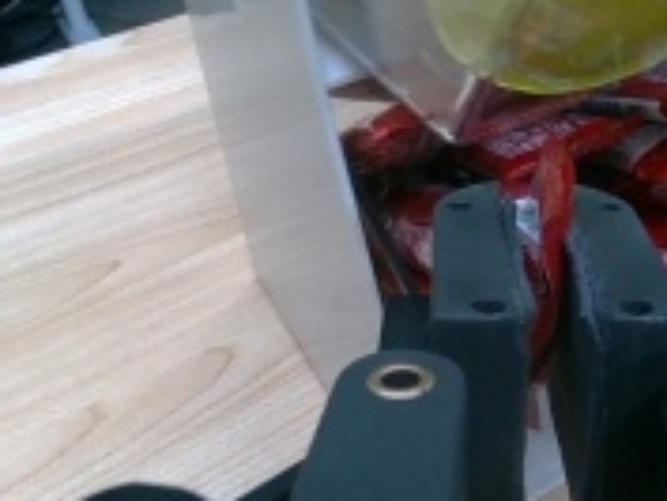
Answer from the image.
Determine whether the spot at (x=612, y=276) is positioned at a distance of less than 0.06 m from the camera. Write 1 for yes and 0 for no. 0
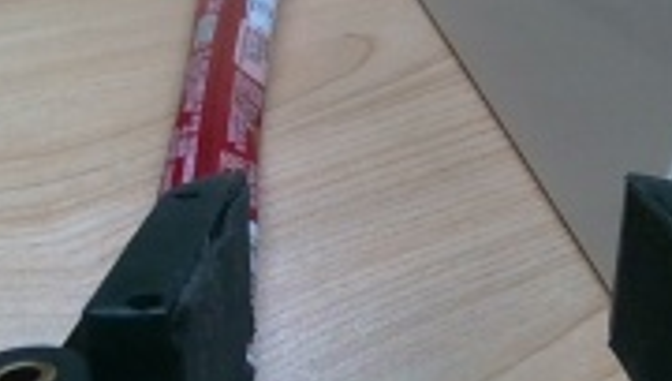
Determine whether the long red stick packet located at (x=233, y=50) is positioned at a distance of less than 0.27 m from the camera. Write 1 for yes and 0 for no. 1
